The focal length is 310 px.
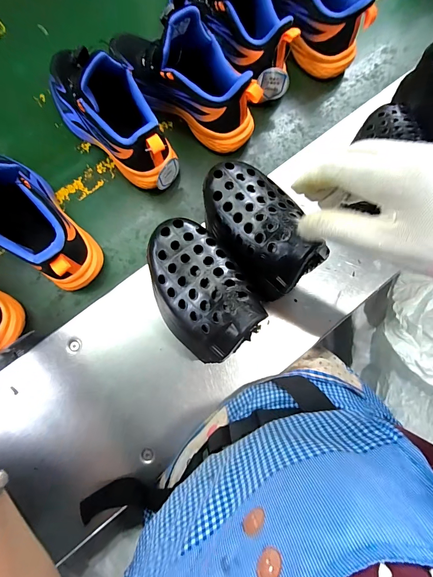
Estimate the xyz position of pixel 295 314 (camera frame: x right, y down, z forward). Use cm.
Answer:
(11.3, 3.7, 43.8)

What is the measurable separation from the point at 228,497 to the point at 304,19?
0.642m

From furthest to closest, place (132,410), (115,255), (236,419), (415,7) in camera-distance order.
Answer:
1. (415,7)
2. (115,255)
3. (132,410)
4. (236,419)

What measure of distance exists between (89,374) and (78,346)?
42 millimetres

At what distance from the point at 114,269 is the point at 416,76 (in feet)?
1.692

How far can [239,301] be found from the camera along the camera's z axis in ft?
0.887

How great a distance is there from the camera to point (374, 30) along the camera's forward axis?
58.8 centimetres

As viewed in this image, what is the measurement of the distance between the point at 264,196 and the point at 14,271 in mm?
391

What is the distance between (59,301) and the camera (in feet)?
1.486

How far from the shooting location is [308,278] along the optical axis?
0.448 meters

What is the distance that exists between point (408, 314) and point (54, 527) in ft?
2.269

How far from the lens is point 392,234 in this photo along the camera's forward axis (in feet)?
0.615

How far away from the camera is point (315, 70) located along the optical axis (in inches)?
20.60

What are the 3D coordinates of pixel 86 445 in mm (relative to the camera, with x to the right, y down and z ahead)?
(-169, 205, 398)

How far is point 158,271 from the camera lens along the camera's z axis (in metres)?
0.303

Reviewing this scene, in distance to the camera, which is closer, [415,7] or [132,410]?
[132,410]

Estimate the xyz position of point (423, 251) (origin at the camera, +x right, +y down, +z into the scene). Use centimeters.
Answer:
(12.2, -2.2, 18.1)

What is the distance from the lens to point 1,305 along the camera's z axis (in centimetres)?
40.5

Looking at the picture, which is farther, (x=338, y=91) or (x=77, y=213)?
(x=338, y=91)

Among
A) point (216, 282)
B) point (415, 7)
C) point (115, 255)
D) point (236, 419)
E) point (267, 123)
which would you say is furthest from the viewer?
point (415, 7)

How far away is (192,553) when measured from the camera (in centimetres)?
20.8

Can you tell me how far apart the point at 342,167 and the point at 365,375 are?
64.7 cm

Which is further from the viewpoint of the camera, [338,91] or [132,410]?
[338,91]
